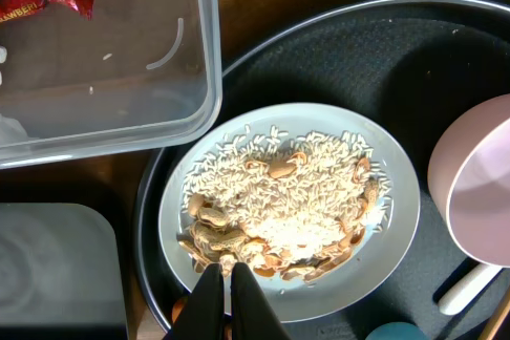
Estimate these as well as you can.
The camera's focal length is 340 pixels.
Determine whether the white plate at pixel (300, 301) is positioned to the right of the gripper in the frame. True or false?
true
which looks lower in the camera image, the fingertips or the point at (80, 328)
the point at (80, 328)
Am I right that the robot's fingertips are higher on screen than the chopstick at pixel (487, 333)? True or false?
true
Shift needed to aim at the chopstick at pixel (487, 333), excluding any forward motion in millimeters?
225 to the right; 193 down
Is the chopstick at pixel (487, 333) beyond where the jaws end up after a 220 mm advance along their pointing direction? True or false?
false
